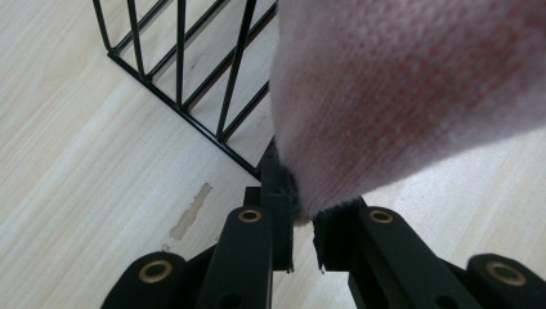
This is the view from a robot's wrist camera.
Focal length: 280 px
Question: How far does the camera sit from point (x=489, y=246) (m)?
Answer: 0.169m

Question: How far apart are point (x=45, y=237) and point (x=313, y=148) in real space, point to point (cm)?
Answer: 18.7cm

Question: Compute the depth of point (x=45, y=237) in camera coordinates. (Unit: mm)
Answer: 172mm

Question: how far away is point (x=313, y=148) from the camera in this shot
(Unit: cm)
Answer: 7.7cm

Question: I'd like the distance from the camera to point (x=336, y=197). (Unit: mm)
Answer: 75mm

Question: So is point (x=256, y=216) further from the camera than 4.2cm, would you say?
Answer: Yes

